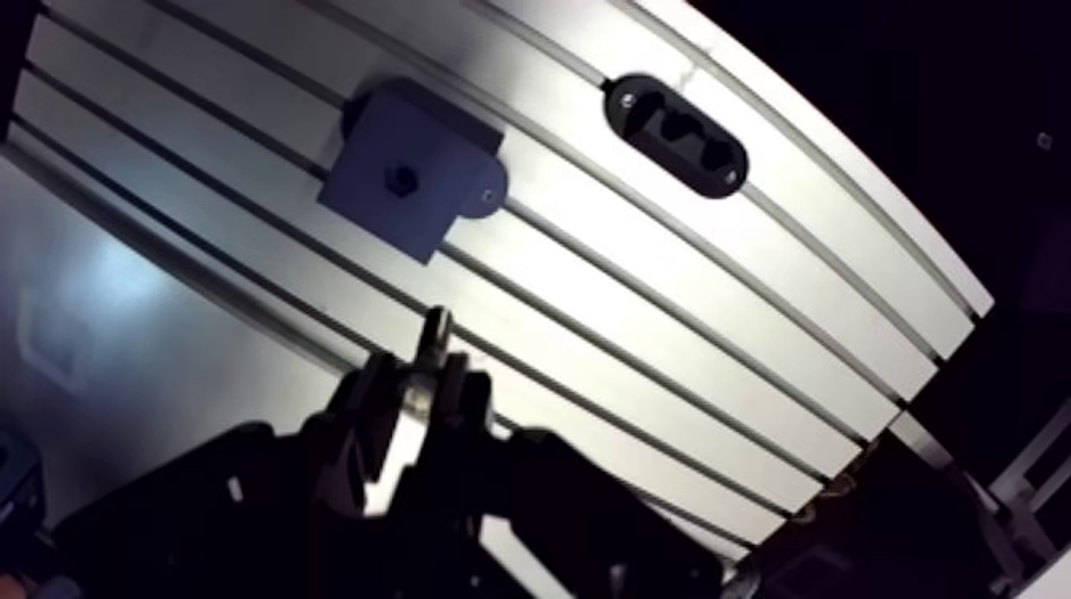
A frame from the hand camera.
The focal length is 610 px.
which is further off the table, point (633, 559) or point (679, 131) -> It's point (633, 559).
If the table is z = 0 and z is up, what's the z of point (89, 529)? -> Its height is 32.7 centimeters.
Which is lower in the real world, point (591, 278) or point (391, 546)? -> It's point (591, 278).
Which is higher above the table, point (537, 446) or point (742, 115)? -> It's point (537, 446).
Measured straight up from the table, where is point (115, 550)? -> Its height is 32.6 centimeters.
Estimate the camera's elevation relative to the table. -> It's 38.7 centimeters up.
